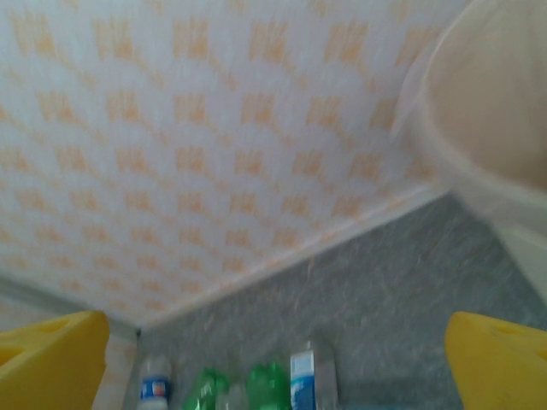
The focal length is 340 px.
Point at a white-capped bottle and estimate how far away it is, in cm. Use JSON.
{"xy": [155, 371], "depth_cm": 69.6}
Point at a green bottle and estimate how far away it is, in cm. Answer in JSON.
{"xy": [268, 383], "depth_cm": 48.4}
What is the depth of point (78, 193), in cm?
58.0
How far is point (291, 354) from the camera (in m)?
0.549
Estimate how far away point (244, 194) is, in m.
0.586
